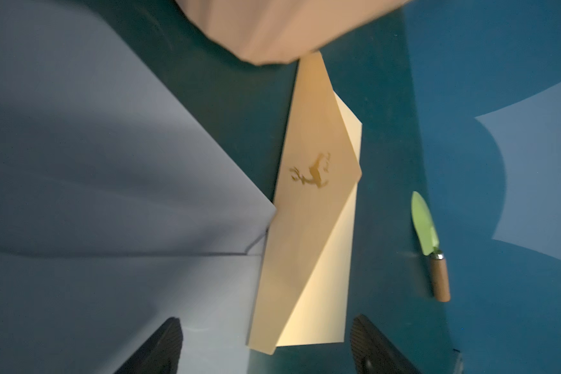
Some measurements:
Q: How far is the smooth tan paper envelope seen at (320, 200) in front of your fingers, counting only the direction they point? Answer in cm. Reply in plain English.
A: Only counting the approach direction, the smooth tan paper envelope seen at (320, 200) is forward of the fingertip plane by 6.7 cm.
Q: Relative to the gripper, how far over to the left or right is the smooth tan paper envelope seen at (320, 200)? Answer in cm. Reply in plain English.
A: The lateral shift required before the jaws line up with the smooth tan paper envelope seen at (320, 200) is 3.7 cm right.
